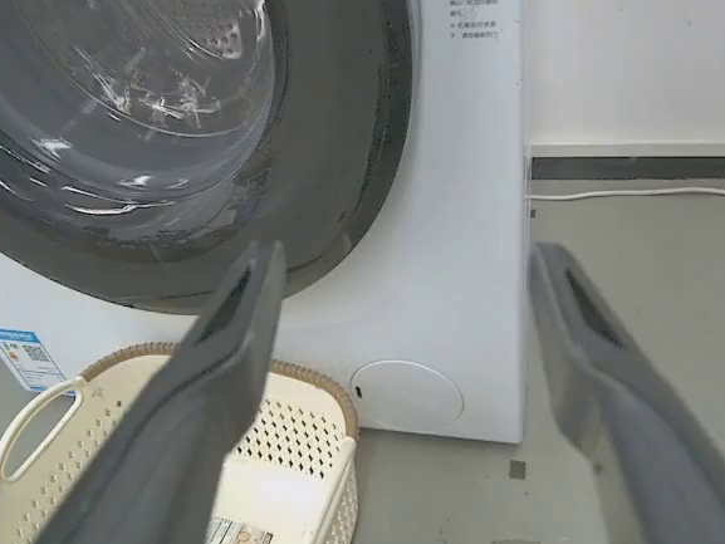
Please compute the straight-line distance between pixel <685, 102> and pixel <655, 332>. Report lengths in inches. The actual distance between pixel <685, 102> and pixel <655, 332> is close to 14.7 in.
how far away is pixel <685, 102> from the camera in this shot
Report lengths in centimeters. The distance from the camera to pixel <685, 102> is 88.2 cm.
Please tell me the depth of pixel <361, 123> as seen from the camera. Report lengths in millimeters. Relative to the camera, pixel <361, 123> sits at a depth of 377 mm.
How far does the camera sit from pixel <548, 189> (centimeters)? Along the camera's viewing axis, pixel <548, 189> is 100.0 cm out.
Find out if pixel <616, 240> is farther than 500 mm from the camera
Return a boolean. true
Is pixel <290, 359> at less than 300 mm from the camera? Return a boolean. false
